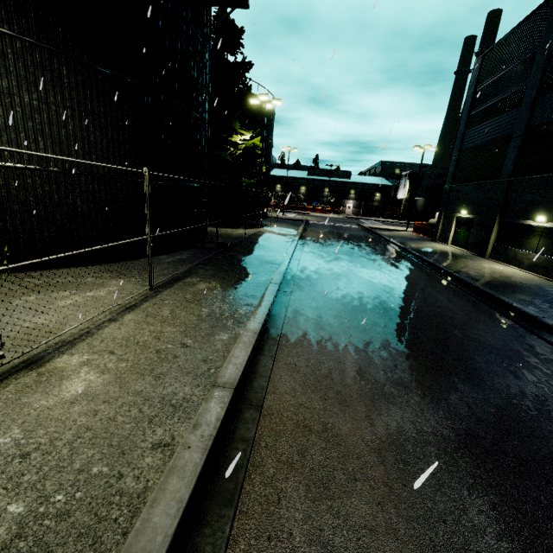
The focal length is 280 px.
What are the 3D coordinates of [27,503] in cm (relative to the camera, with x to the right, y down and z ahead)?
(-241, 219, 267)

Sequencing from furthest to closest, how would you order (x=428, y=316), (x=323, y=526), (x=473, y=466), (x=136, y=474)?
(x=428, y=316)
(x=473, y=466)
(x=136, y=474)
(x=323, y=526)

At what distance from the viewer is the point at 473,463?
3.38 meters

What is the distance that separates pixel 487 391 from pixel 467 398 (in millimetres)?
545

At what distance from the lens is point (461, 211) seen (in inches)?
898

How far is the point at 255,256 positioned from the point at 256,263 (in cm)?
109

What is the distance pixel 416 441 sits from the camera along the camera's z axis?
3.63m

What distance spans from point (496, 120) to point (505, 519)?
83.6ft

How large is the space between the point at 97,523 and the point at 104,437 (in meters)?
0.98

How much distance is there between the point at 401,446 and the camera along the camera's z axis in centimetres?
353

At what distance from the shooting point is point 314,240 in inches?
814

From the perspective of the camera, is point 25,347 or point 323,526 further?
point 25,347

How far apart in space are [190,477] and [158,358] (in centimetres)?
272

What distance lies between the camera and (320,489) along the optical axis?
2.91m

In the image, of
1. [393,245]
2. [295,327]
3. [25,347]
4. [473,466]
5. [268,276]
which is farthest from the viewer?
[393,245]

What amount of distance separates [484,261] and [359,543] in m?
20.1

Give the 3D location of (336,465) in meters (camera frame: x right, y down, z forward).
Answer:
(0.69, 2.18, 3.19)

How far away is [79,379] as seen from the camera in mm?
4129

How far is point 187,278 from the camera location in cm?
895

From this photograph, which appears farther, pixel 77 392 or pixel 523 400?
pixel 523 400

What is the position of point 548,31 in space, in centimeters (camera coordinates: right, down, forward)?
(1536, -1385, 1563)

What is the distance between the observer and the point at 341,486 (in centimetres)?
296

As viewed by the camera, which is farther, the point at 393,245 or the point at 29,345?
the point at 393,245
